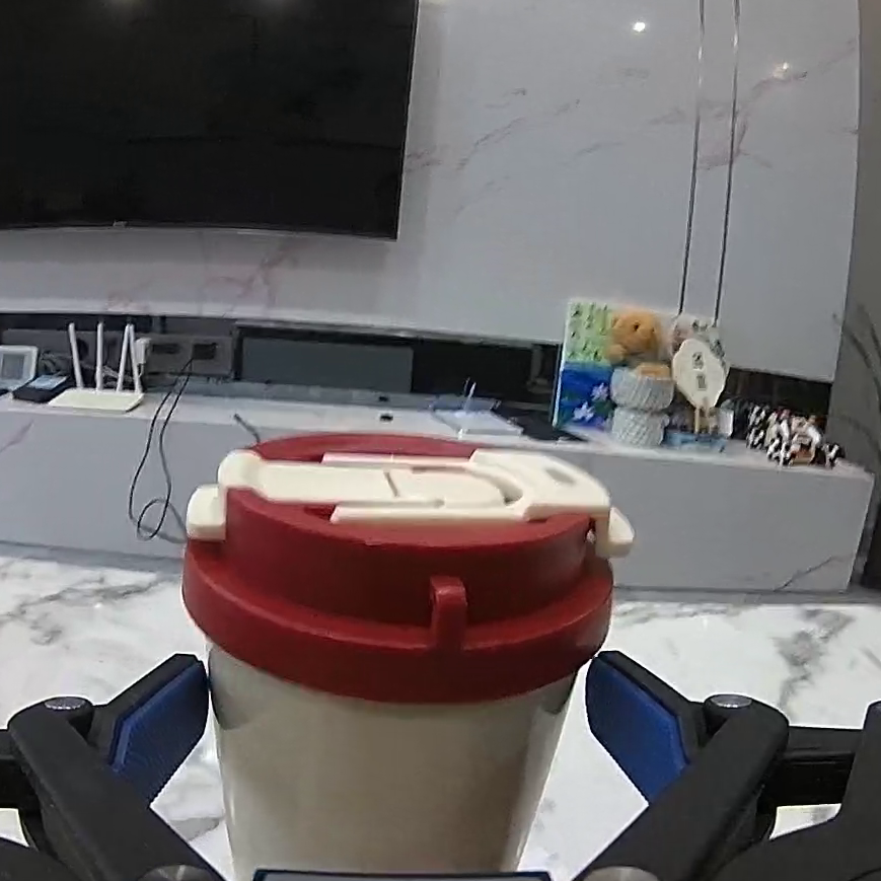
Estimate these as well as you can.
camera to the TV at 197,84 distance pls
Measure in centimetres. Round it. Somewhere near 138 cm.
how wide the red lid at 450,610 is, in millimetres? Probably around 24 mm.
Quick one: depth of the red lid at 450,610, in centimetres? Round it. 10 cm.
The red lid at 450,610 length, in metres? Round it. I'd say 0.07 m.
